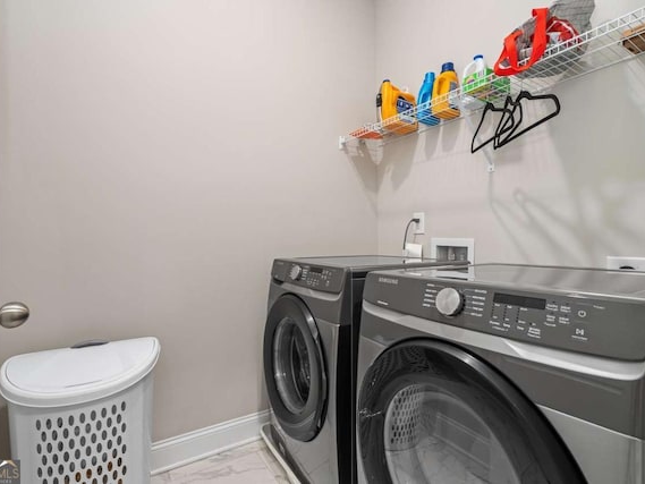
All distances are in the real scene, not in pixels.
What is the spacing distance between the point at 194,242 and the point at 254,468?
3.49 ft

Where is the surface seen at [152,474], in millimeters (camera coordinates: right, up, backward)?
(-749, -1020, -1460)

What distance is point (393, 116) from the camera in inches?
68.9

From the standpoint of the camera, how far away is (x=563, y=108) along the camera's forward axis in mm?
1285

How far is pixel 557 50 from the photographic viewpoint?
109 centimetres

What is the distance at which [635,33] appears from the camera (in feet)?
3.30

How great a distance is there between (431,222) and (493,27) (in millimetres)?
898

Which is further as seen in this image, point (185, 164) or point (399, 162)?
point (399, 162)

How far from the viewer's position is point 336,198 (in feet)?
6.60

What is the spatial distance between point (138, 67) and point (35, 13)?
37 cm

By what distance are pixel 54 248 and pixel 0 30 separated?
2.65 ft

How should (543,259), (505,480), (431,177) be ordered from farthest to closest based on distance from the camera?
1. (431,177)
2. (543,259)
3. (505,480)

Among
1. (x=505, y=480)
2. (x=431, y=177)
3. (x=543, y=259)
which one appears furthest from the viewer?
(x=431, y=177)

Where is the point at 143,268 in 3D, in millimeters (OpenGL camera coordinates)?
(-786, -114, -1452)

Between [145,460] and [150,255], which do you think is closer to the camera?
[145,460]

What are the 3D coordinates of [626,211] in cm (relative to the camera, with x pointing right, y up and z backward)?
(99, 10, -115)

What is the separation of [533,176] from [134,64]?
68.2 inches

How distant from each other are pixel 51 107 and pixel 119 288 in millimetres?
755

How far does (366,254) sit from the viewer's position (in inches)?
82.6

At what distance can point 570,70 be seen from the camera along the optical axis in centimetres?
123

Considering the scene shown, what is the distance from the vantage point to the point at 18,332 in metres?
1.21

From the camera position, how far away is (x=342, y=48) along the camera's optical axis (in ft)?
6.70
